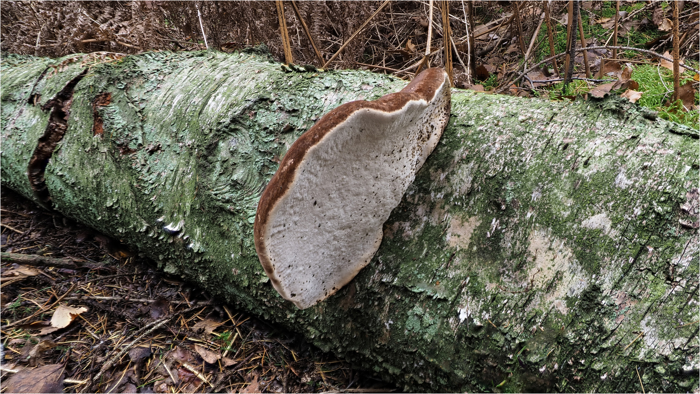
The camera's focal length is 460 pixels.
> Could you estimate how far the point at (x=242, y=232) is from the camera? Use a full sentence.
The scene depth at the point at (x=242, y=232) is 36 cm.
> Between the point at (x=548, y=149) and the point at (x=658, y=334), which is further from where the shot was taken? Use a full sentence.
Of the point at (x=658, y=334) and the point at (x=548, y=149), the one farther from the camera is the point at (x=548, y=149).
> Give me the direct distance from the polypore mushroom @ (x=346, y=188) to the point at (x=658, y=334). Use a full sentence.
In the real scene, the polypore mushroom @ (x=346, y=188) and the point at (x=658, y=334) are separated by 19 cm, point to point.
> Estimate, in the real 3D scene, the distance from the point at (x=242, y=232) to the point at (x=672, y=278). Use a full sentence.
The direct distance between the point at (x=242, y=232) and the point at (x=672, y=278) works out to 29 cm.
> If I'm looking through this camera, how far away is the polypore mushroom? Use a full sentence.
Relative to the camera, the polypore mushroom sits at a depth of 27 cm.
